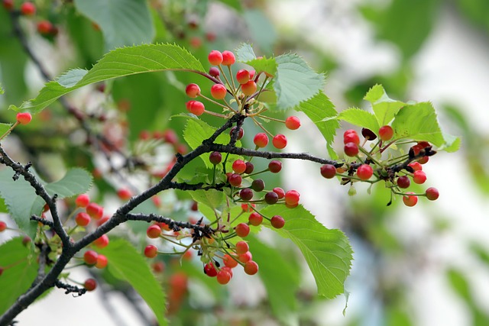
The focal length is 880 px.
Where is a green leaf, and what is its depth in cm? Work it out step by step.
Location: (116, 70)
Edge pixels: (11, 105), (186, 50)
Apparent size = sqrt((186 - 11)^2 + (105 - 50)^2) = 183 px
Actual size: about 10.8 cm
Distance from the camera = focal length * actual size / apparent size = 880 * 10.8 / 183 = 51.9 cm
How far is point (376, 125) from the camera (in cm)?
52.1
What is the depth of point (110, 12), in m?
0.743
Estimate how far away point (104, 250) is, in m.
0.615
